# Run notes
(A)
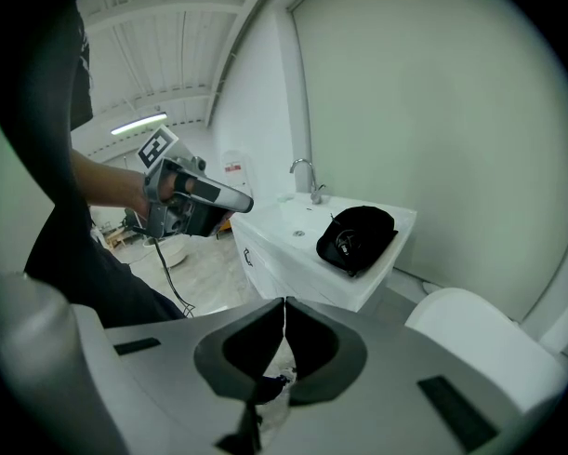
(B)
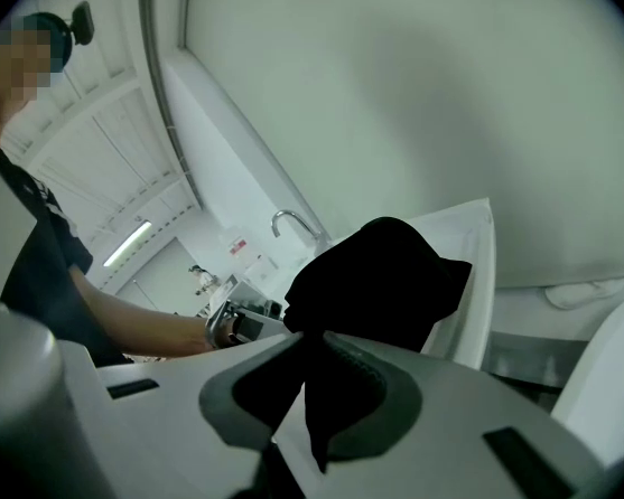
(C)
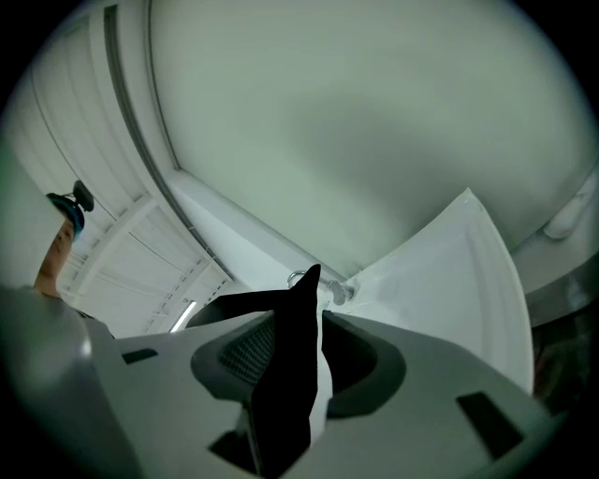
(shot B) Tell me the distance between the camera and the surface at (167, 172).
Approximately 6.9 ft
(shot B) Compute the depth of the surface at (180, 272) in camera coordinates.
Approximately 12.1 ft
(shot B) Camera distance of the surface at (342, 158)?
Approximately 1.8 ft
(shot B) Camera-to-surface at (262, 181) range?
Approximately 2.6 ft
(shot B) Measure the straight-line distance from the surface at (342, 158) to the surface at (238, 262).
Approximately 5.0 ft
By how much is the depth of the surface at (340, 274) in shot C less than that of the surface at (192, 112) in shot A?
5.7 ft
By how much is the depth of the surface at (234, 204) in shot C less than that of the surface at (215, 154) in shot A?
8.8 ft
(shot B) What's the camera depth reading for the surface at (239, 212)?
Approximately 4.8 ft
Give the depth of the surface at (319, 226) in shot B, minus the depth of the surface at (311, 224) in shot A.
0.4 ft
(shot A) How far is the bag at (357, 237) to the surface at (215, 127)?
Approximately 12.9 ft
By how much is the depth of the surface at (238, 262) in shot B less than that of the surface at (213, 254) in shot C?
3.2 ft
